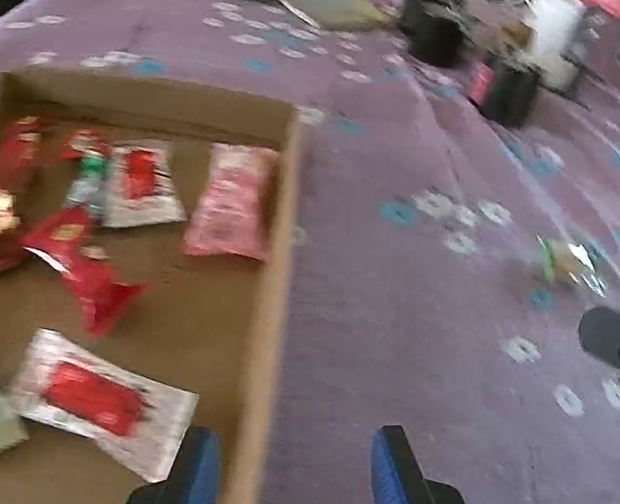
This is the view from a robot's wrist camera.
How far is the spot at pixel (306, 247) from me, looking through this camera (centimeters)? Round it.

29

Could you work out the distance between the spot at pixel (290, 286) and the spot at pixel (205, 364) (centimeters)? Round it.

7

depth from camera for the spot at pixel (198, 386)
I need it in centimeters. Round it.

21

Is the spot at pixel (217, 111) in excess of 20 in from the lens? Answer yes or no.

no

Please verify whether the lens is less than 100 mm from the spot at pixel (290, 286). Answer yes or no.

no

